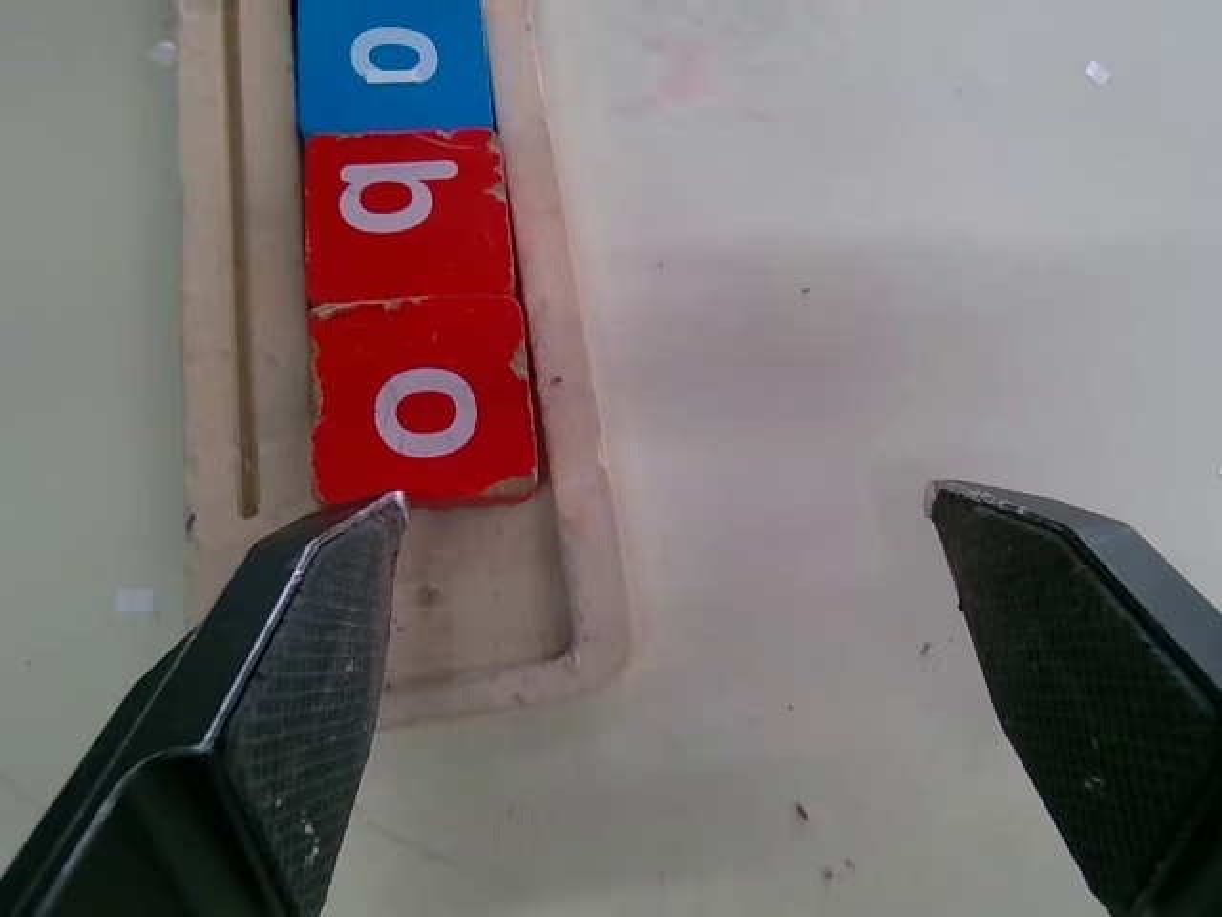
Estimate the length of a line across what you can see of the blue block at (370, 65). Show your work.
True size ≈ 3.1 cm
Edge pixels: (296, 68), (487, 61)
Size in pixels = √((487 - 296)² + (68 - 61)²) = 191 px
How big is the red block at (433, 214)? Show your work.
True size ≈ 3.1 cm
Edge pixels: (306, 221), (508, 211)
Size in pixels = √((508 - 306)² + (221 - 211)²) = 202 px
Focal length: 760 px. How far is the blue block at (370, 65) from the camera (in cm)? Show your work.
Distance = focal length · true size / size in pixels = 760 · 3.1 / 191 = 12.3 cm
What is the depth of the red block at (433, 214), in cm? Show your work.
Distance = focal length · true size / size in pixels = 760 · 3.1 / 202 = 11.7 cm
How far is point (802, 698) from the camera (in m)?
0.11
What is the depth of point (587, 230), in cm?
13.2
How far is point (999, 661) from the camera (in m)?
0.08
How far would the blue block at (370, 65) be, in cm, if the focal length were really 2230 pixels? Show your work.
Distance = focal length · true size / size in pixels = 2230 · 3.1 / 191 = 36.2 cm
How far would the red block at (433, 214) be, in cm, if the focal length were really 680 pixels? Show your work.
Distance = focal length · true size / size in pixels = 680 · 3.1 / 202 = 10.4 cm
